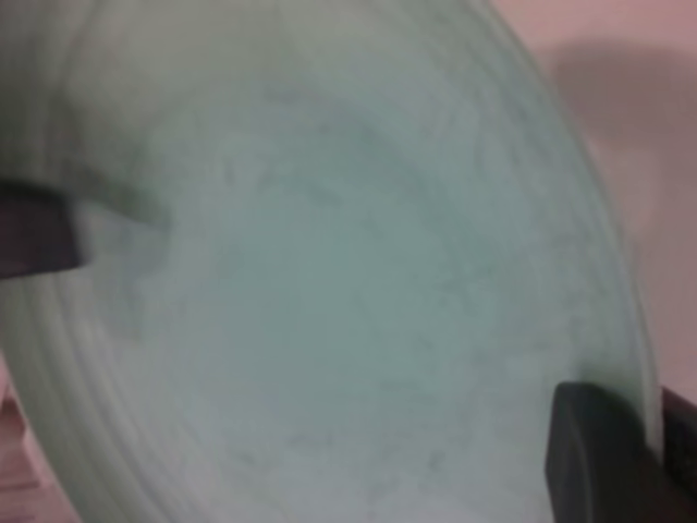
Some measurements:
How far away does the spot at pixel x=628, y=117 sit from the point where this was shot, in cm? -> 21 cm
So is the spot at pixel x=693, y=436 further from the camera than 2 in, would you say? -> yes
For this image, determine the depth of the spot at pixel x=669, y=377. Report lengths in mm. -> 197 mm
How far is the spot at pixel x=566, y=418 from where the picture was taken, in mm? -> 110 mm
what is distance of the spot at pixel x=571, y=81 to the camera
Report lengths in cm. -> 23 cm
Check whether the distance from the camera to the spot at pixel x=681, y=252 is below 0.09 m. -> no
